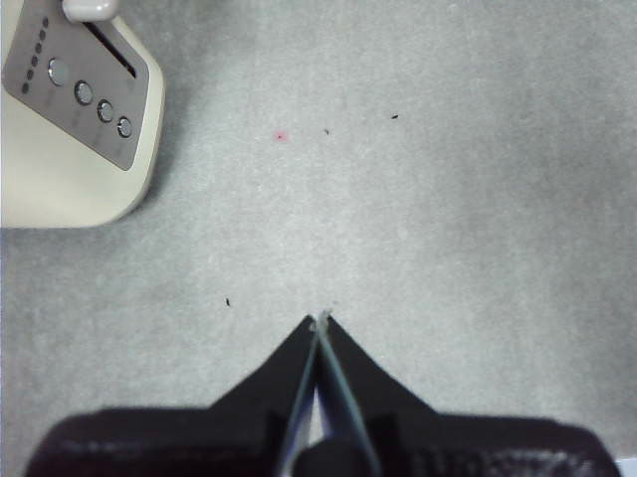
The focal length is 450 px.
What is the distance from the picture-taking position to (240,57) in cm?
37.4

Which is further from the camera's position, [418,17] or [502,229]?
[418,17]

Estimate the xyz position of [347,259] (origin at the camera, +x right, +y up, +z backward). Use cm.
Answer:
(1.5, -1.6, -32.2)

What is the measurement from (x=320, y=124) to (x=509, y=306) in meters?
0.191

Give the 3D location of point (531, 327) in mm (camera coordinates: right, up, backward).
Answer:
(134, -59, -294)

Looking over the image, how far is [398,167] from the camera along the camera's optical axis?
1.091ft

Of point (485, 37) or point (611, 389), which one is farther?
point (485, 37)

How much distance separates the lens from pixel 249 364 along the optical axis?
31.4 cm

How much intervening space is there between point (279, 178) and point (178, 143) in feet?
0.296

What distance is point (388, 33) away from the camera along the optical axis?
1.181 feet

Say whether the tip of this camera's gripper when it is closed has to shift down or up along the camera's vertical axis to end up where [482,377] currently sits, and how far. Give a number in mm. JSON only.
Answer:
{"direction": "down", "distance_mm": 65}

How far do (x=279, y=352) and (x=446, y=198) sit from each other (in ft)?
0.805

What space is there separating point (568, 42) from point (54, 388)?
0.459 metres

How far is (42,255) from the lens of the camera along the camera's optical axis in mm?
356

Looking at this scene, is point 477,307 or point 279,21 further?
point 279,21

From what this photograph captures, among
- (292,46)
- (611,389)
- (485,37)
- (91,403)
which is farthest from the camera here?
(292,46)

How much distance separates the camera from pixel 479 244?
1.021 ft

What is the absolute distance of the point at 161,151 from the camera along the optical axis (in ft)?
1.192

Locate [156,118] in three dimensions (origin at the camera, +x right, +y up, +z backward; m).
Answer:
(-0.127, 0.089, -0.336)

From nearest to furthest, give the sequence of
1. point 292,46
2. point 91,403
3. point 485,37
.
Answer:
point 91,403 → point 485,37 → point 292,46

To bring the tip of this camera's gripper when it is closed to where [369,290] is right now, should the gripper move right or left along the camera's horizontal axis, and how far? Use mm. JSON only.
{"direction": "right", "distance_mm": 30}

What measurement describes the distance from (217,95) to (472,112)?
202mm

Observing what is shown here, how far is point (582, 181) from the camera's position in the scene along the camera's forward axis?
1.023 feet

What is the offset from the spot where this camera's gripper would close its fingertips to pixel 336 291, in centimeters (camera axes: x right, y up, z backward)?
(0.8, -1.3, -18.3)

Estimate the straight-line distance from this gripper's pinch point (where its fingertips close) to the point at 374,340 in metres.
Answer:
0.181

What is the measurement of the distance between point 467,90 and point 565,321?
7.03 inches

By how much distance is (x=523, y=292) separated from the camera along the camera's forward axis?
300 mm
